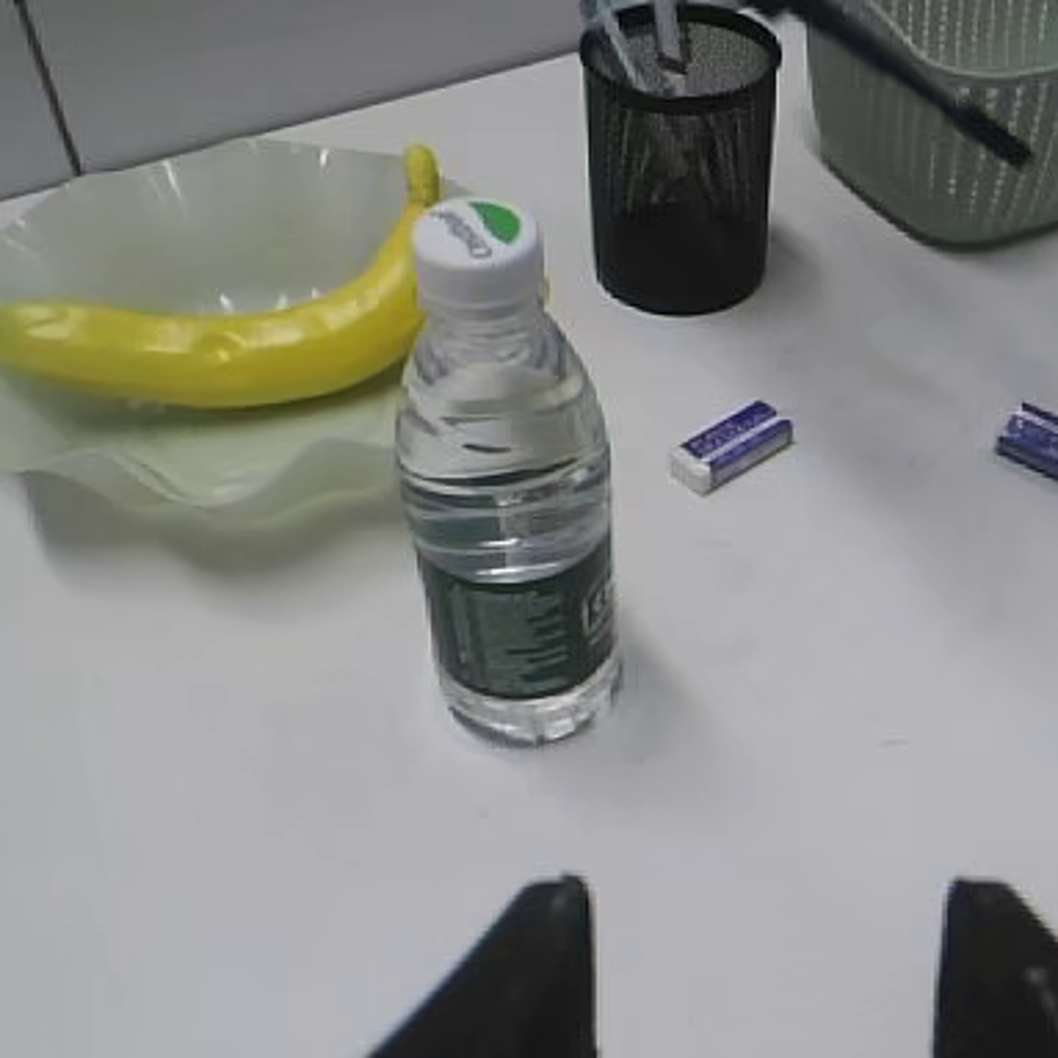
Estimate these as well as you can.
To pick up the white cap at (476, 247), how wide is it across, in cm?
3.0 centimeters
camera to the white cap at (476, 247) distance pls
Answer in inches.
12.7 inches
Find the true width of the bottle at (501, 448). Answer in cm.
5.5 centimeters
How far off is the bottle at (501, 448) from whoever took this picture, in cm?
35.3 centimeters
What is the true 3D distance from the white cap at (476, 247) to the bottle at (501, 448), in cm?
5.3 centimeters
